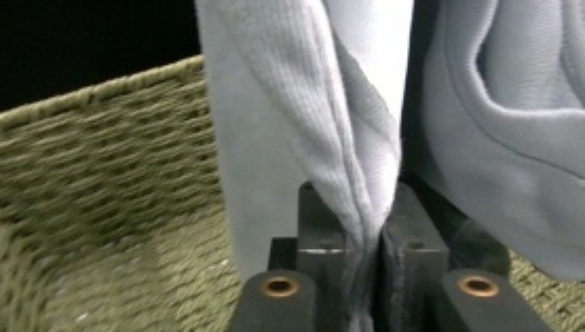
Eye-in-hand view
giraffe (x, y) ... not visible
pixel (214, 193) distance from lens ... 33.4 centimetres
distance camera to the basket at (47, 210) ... 28.9 centimetres
direct distance pixel (121, 322)–pixel (30, 123) ... 12.2 centimetres
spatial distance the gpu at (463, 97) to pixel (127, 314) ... gpu not found
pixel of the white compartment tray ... white compartment tray not found
